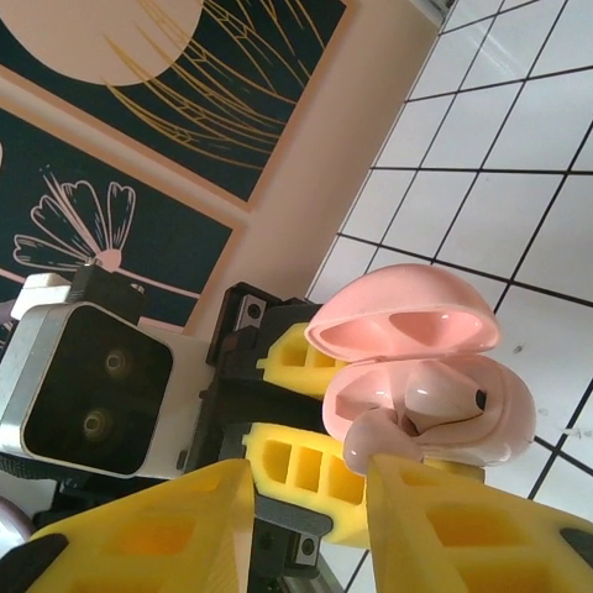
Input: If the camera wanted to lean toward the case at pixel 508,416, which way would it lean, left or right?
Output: right
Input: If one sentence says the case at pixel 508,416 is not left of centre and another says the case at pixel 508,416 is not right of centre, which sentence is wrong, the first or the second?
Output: the second
